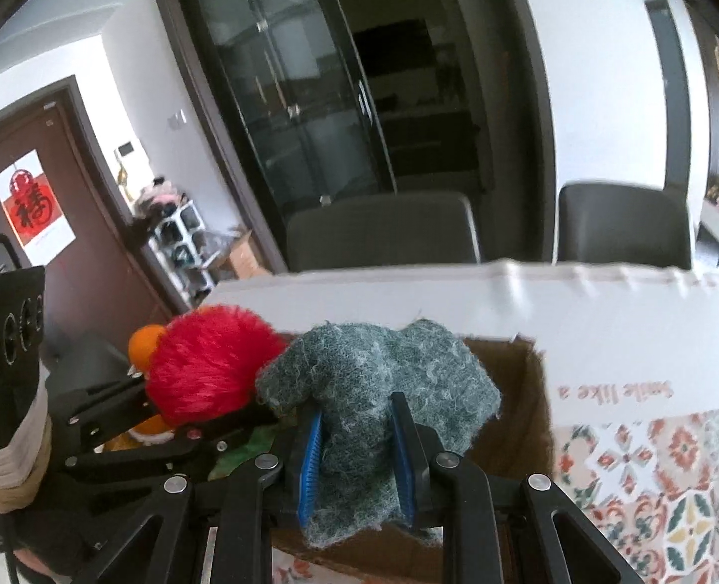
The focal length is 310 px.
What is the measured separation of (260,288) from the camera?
63.3 centimetres

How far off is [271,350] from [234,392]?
0.028 metres

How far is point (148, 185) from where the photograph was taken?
1502 mm

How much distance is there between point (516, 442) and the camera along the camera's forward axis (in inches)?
7.34

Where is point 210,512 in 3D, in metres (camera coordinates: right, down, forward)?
(-0.039, 0.056, 0.057)

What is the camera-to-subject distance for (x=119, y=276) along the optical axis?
1487 mm

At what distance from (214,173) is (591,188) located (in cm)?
165.2

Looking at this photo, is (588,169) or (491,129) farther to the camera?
(491,129)

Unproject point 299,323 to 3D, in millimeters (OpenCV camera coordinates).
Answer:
(-98, 51, 497)

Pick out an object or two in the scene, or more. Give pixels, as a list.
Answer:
- glass-doored cabinet (300, 89)

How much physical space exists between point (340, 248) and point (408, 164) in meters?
2.713

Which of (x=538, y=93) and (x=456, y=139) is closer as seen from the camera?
(x=538, y=93)

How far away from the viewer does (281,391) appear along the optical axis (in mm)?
110

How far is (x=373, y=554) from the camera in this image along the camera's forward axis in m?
0.195

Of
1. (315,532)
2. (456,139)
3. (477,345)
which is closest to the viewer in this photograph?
(315,532)

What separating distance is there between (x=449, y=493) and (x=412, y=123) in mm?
3171

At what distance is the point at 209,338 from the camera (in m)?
0.128

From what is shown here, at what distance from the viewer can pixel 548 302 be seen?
38.3 centimetres
